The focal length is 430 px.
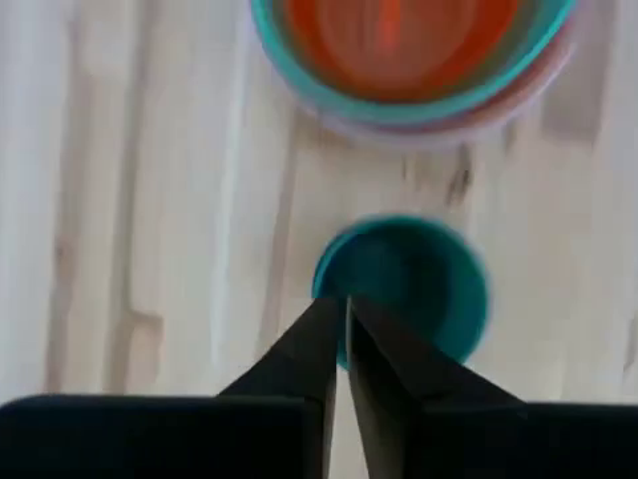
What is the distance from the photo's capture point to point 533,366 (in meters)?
0.330

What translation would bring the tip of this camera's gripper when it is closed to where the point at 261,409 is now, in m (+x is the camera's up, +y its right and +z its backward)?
(0.006, -0.009, 0.075)

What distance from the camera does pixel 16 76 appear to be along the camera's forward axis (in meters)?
0.310

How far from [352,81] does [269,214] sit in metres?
0.120

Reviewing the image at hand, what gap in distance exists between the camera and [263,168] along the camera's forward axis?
1.046 ft

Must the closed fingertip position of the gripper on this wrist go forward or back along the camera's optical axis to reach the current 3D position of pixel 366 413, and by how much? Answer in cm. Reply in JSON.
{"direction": "back", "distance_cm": 2.7}

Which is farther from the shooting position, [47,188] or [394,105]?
[47,188]

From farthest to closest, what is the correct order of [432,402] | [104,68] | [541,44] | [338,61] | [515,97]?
[104,68]
[338,61]
[515,97]
[541,44]
[432,402]

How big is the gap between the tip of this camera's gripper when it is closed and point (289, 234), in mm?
214

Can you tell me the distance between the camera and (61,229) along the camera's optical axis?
31.5 centimetres

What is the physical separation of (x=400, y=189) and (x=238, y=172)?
0.121m

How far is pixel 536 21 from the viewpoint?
203 millimetres

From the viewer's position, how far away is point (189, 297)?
320 millimetres

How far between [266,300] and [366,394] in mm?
246

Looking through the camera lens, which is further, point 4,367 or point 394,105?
point 4,367

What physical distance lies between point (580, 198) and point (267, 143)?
0.773ft

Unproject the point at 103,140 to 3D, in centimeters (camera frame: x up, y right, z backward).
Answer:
(7.4, -16.2, -31.4)

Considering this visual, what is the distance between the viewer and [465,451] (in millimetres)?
44

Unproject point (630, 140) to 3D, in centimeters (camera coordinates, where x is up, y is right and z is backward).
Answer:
(7.3, 23.0, -32.8)

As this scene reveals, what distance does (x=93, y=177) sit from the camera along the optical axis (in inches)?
12.39

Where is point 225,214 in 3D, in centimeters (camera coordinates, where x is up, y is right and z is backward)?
(1.8, -7.0, -31.9)

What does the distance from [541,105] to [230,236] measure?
250 mm

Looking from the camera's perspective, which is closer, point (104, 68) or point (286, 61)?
point (286, 61)

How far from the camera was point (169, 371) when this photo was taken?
321 millimetres

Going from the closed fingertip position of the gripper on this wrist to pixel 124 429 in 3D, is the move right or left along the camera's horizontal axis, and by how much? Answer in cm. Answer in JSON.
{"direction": "left", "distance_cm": 2.0}

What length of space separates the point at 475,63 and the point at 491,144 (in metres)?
0.112

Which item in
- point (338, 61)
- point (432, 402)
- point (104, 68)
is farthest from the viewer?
point (104, 68)
